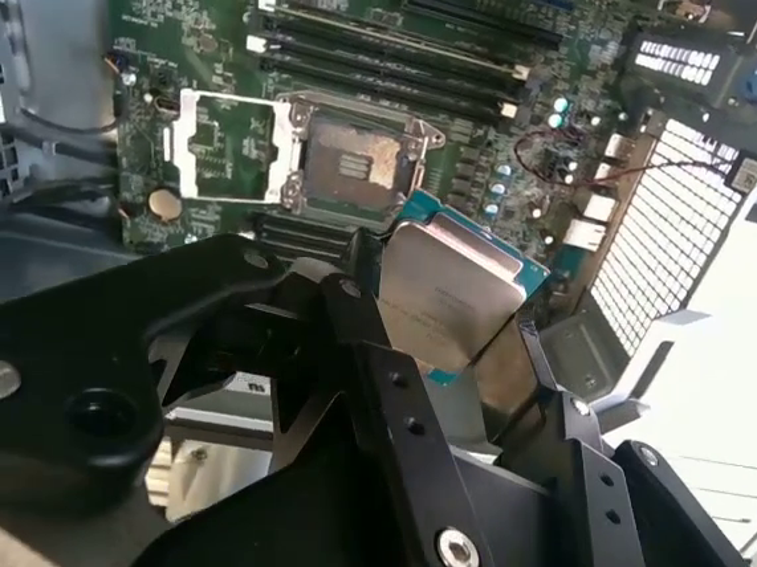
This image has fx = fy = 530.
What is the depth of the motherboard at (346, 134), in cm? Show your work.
True span ≈ 30.4 cm
Opposite edges: (118, 134), (615, 134)
Span in pixels = 615 − 118 = 497 px
Distance = focal length × true span ÷ span in pixels = 530 × 30.4 ÷ 497 = 32.4 cm
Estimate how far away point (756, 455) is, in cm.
51.7
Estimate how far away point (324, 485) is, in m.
0.073
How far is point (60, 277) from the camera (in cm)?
31.8
